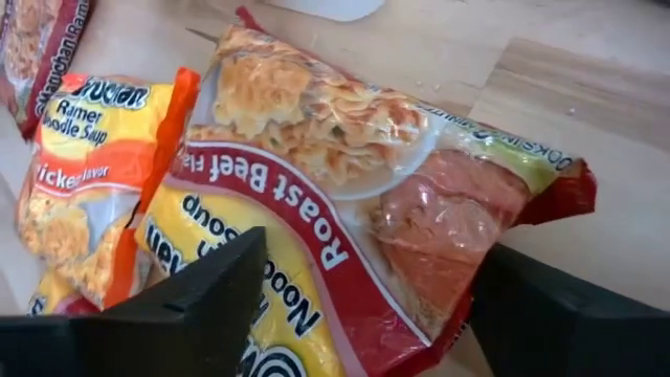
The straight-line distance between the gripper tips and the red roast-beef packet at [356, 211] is 3 cm.
